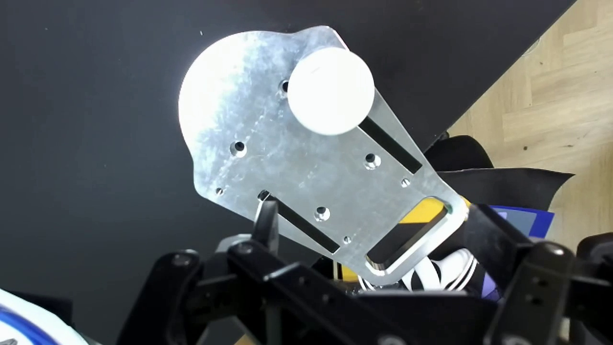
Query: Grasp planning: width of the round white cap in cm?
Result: About 5.4 cm
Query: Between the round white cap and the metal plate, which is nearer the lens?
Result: The round white cap
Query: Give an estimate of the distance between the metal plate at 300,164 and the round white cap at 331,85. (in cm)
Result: About 12.7 cm
